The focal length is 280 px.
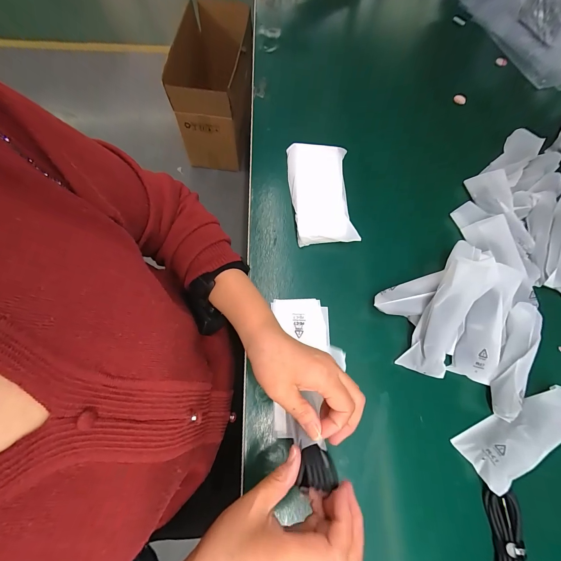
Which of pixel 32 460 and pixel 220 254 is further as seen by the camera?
pixel 220 254

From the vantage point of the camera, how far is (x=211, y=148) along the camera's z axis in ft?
4.46

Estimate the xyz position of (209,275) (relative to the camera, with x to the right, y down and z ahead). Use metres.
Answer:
(-0.078, -0.006, 0.314)

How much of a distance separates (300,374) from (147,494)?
14.0cm

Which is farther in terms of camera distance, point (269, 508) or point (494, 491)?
point (494, 491)

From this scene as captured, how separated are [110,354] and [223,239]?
18.0 centimetres

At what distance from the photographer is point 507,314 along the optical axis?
370mm

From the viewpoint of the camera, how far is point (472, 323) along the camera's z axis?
366mm

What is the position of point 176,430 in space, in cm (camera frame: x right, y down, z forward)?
(-8.1, 11.7, 22.2)

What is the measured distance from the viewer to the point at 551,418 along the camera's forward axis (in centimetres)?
33.3

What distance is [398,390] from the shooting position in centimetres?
36.0

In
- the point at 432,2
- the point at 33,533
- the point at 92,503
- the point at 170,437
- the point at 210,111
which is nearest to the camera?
the point at 33,533

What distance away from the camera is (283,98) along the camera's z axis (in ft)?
2.71

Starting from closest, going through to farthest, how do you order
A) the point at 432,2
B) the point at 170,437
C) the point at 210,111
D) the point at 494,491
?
the point at 170,437 < the point at 494,491 < the point at 432,2 < the point at 210,111

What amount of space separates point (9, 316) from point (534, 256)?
575 mm

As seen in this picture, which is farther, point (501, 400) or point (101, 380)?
point (501, 400)

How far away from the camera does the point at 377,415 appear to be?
1.146 feet

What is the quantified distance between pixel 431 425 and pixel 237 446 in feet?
0.91

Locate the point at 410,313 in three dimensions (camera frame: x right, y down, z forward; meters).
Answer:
(0.170, 0.043, 0.371)

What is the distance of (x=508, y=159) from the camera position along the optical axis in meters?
0.47

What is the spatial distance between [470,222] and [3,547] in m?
0.57

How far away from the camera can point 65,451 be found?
0.549 feet

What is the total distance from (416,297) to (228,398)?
270 millimetres
